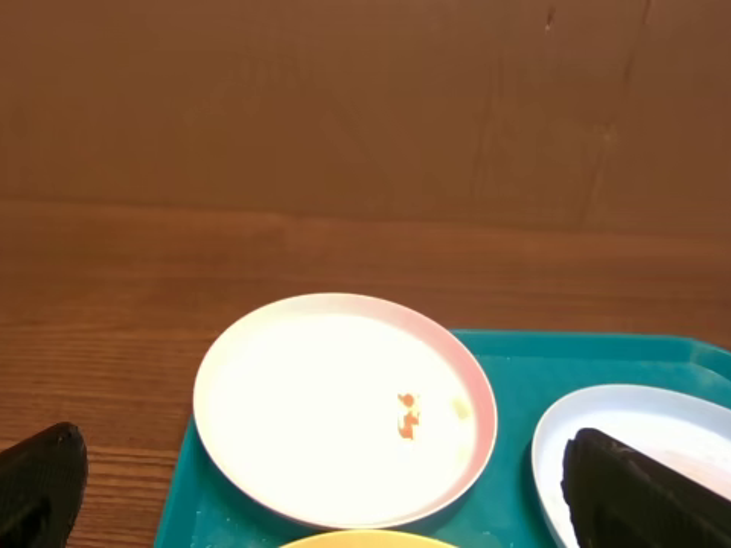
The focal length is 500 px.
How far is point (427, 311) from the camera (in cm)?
44.2
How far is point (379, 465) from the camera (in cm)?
28.8
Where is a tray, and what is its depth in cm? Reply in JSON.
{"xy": [539, 366], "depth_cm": 38.3}
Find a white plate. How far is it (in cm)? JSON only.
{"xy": [316, 367], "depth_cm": 35.1}
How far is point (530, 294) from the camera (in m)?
0.478
